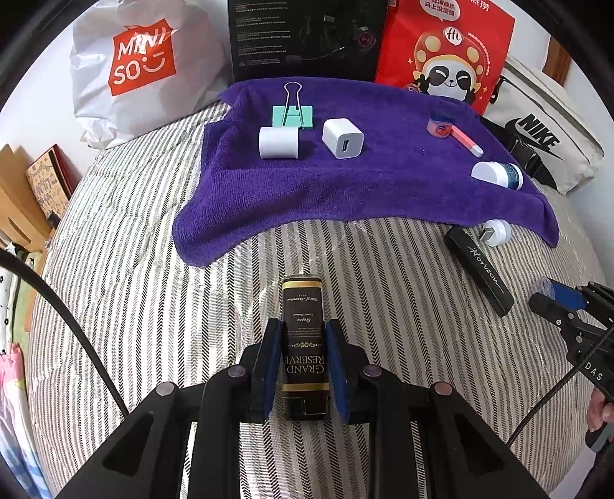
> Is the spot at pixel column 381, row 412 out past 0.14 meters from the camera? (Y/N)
N
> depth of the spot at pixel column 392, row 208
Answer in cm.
15.2
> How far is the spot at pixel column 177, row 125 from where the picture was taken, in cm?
23.9
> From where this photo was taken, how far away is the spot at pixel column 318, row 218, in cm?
16.1
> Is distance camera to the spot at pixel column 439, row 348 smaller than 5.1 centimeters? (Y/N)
N
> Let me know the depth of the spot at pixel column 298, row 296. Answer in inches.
5.0
